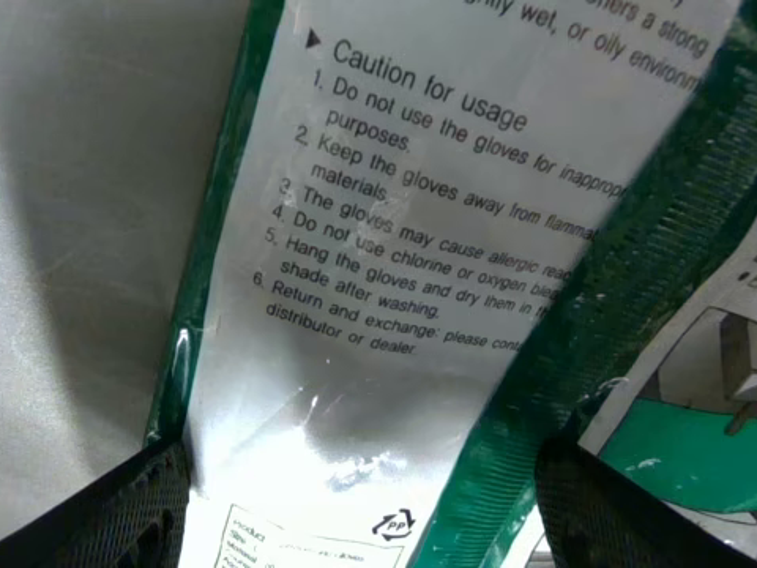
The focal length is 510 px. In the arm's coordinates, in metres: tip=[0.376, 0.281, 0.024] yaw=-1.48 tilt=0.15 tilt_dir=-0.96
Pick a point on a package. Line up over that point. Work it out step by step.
Package: pixel (451, 127)
Where the gripper would land: (353, 465)
Error right in the image: about 0.013 m
Error up in the image: about 0.061 m
Image right, in the arm's axes = (cos(yaw), sin(yaw)) = (cos(-1.48), sin(-1.48)) = (0.091, -0.996)
Image up, in the arm's axes = (-sin(yaw), cos(yaw)) = (0.996, 0.091)
Move = error right * image right + error up * image up = 0.013 * (0.091, -0.996) + 0.061 * (0.996, 0.091) = (0.062, -0.007) m
Goal = tip + move = (0.376, 0.281) + (0.062, -0.007) = (0.438, 0.274) m
Length of the move = sqrt(0.062^2 + (-0.007)^2) = 0.062 m
Lined up before the move (within 0.02 m)? 0.062 >= 0.02, so no
